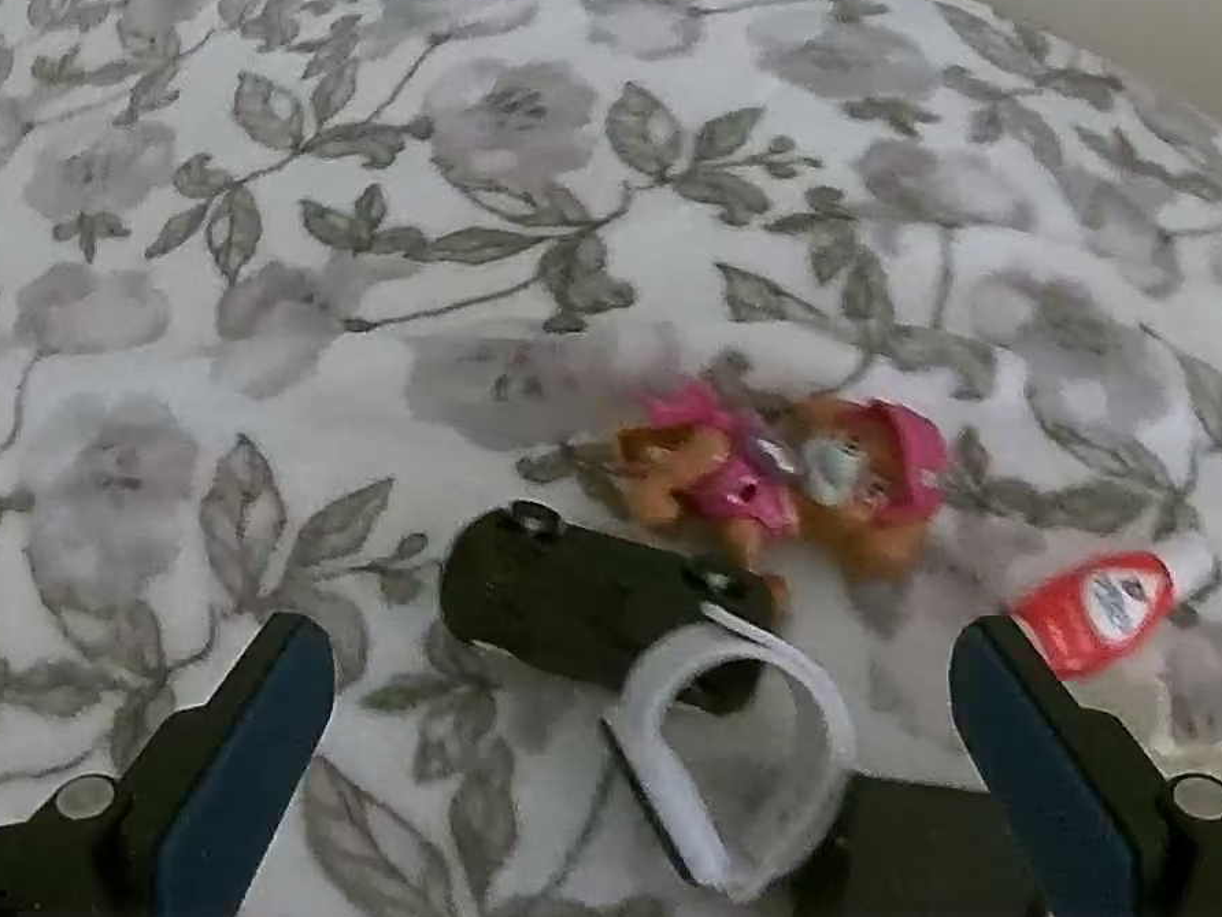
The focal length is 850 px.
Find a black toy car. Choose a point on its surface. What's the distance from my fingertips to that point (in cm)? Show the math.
Where the fingertips would meet: at (634, 615), depth ≈ 13.1 cm
Black toy car: at (567, 601), depth ≈ 18.2 cm
Ahead = object depth − fingertip depth = 18.2 − 13.1 = 5.1 cm
Right of the fingertips ≈ -1.5 cm
Down from the fingertips ≈ 1.0 cm
Straight-line distance = √(ahead² + right² + down²) = √(5.1² + (-1.5)² + 1.0²) = 5.4 cm
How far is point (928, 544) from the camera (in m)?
0.217
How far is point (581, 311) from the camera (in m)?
0.250
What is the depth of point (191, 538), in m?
0.205
